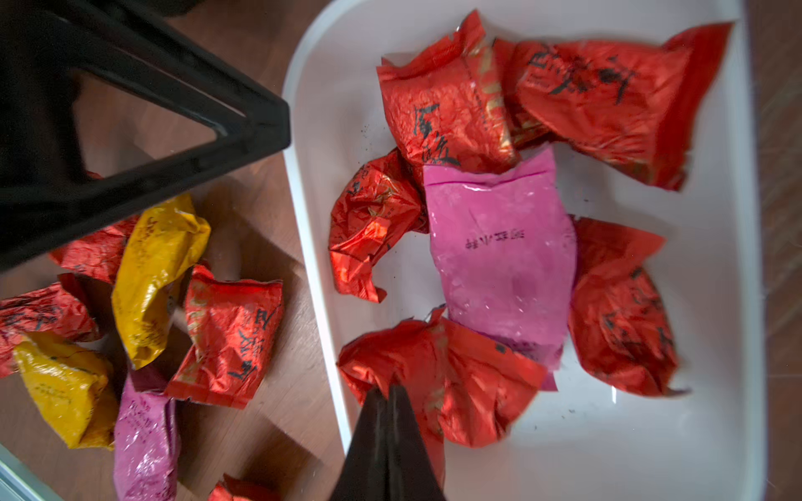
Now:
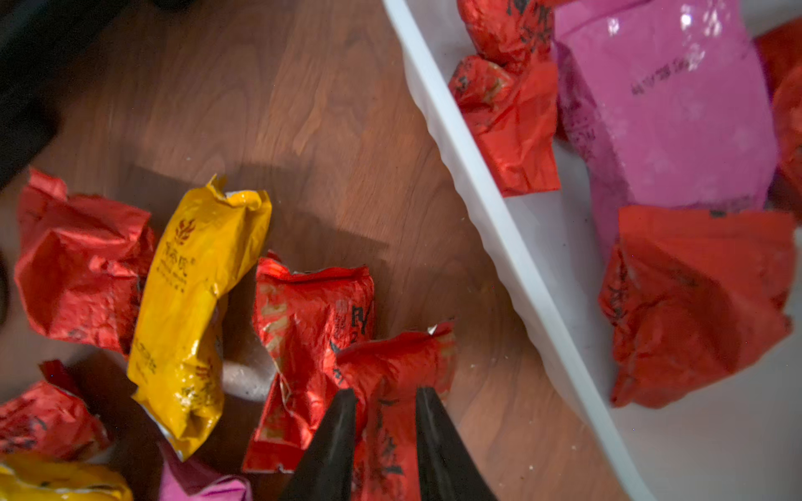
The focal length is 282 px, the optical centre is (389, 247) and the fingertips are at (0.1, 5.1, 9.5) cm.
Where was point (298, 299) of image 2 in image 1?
[216, 298]
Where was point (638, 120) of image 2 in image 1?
[464, 267]
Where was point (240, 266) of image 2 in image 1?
[179, 269]
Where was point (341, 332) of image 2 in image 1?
[247, 325]
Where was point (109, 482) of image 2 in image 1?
[91, 367]
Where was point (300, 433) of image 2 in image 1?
[208, 381]
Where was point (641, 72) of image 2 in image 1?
[481, 231]
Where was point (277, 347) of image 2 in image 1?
[195, 328]
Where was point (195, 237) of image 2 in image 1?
[152, 239]
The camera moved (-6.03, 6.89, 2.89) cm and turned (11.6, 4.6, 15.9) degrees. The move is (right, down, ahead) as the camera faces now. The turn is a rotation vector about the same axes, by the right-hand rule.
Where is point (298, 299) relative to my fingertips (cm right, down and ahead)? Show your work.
Match in image 1: (216, 298)
Lens distortion: small
Corrected for the turn = (216, 298) rotated by (-11.6, -4.6, -15.9) degrees = (200, 421)
Shift in y = 421 − 299 = 122 px
Pixels from centre = 421 − 247 = 174 px
Depth = (focal length × move down − pixels from centre × move ahead) / shift = (282 × 6.89 − 174 × 2.89) / 122 = (1942.98 − 502.86) / 122 = 1440.12 / 122 = 11.8 cm
Right of the camera = (x − centre x) × depth / focal length = (298 − 389) × 11.8 / 282 = -3.8 cm
Down from the camera = (y − centre y) × depth / focal length = (299 − 247) × 11.8 / 282 = 2.2 cm
Offset = (right, down, depth) − fingertips = (-3.8, 2.2, 11.8) − (0.1, 5.1, 9.5) = (-3.9, -2.9, 2.3) cm
Between the fingers? no
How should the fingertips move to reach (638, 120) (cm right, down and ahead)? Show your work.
Match in image 1: (464, 267)
Lens distortion: small
Corrected for the turn = (464, 267) rotated by (-11.6, -4.6, -15.9) degrees = (453, 306)
Shift in y = 306 − 120 = 186 px
Pixels from centre = 306 − 247 = 59 px
Depth = (focal length × move down − pixels from centre × move ahead) / shift = (282 × 6.89 − 59 × 2.89) / 186 = (1942.98 − 170.51) / 186 = 1772.47 / 186 = 9.5 cm
Right of the camera ≈ 8.5 cm
Down from the camera ≈ -4.0 cm
Offset = (right, down, depth) − fingertips = (8.5, -4.0, 9.5) − (0.1, 5.1, 9.5) = (8.4, -9.1, 0.0) cm
Between the fingers? no
